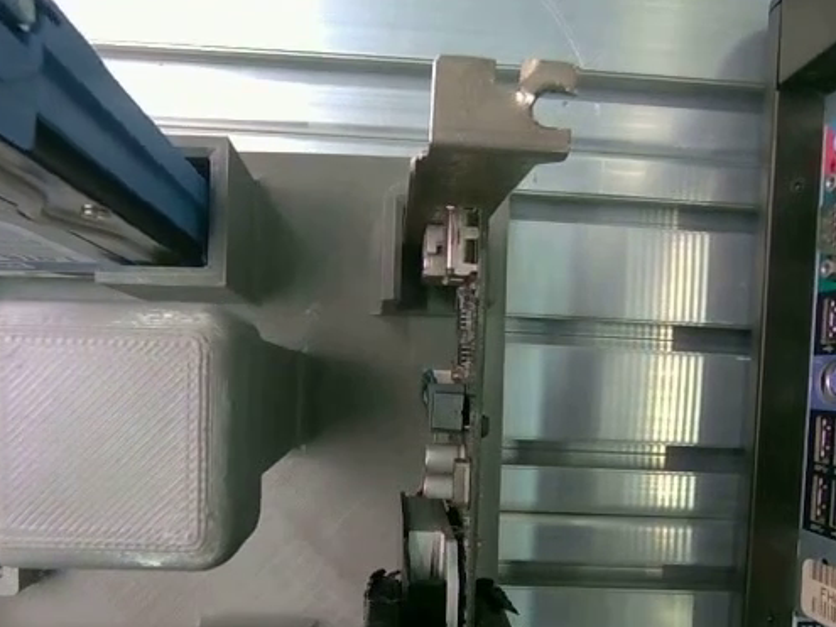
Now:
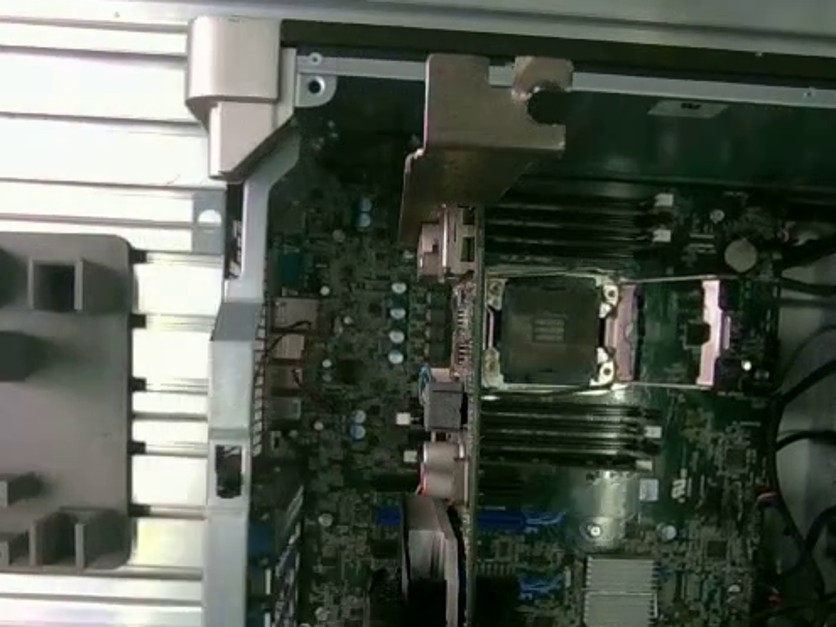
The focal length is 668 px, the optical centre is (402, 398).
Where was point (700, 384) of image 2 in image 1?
out of view
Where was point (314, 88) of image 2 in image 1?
out of view
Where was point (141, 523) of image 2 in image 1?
out of view
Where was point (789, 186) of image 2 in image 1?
out of view
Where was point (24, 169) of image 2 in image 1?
[305, 36]
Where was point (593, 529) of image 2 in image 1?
out of view
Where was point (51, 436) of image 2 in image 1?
[353, 556]
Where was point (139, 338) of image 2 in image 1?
[519, 364]
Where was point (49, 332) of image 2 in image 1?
[356, 350]
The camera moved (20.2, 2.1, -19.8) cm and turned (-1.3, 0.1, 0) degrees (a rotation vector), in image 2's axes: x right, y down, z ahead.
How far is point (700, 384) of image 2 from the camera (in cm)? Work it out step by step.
Same point in image 1: out of view, so can't triangulate
Depth by eye ≈ 35.7 cm
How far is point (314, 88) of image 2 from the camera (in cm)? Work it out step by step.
Same point in image 1: out of view, so can't triangulate
Depth by eye ≈ 24.9 cm
